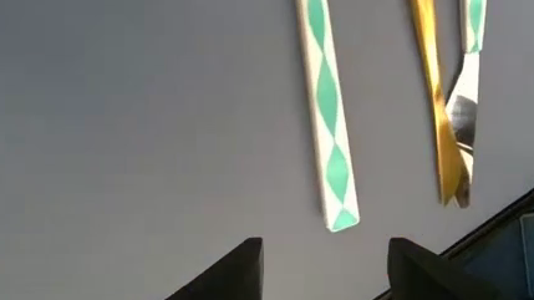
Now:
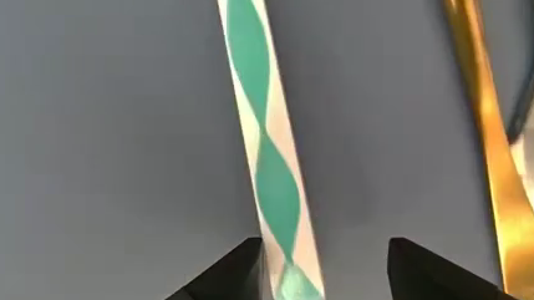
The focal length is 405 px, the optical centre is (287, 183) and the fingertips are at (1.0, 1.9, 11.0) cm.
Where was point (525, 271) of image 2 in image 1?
[452, 189]
